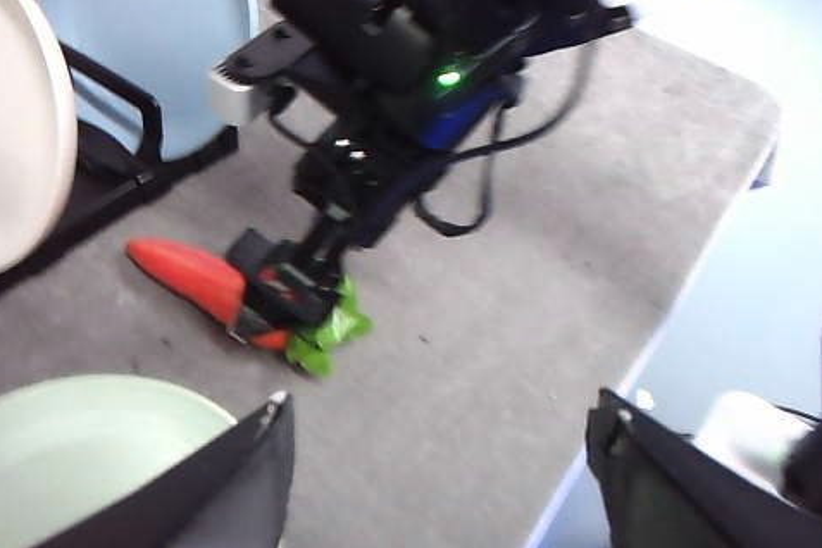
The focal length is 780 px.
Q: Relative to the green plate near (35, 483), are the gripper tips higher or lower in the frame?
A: Higher
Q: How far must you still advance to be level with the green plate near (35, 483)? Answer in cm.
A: Approximately 23.3 centimeters
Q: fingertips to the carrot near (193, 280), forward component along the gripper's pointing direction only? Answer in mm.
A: Approximately 349 millimeters
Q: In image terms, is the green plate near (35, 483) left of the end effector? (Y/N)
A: Y
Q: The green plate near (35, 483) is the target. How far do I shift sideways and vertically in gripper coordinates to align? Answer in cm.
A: Left: 21.6 centimeters and down: 18.4 centimeters
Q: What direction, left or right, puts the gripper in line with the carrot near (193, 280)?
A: Left
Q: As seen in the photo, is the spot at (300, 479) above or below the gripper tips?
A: Below
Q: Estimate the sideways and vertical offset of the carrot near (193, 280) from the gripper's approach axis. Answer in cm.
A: Left: 16.0 centimeters and down: 11.5 centimeters
